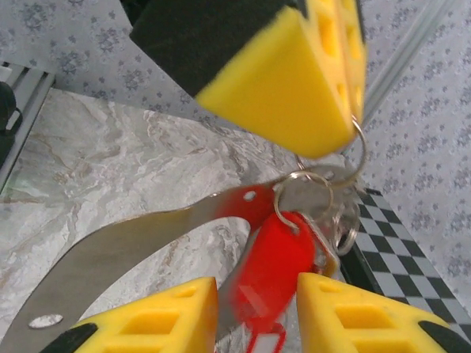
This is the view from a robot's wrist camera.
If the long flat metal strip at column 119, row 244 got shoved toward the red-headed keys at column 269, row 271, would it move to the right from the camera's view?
yes
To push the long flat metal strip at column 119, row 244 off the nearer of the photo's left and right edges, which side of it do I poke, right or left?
right
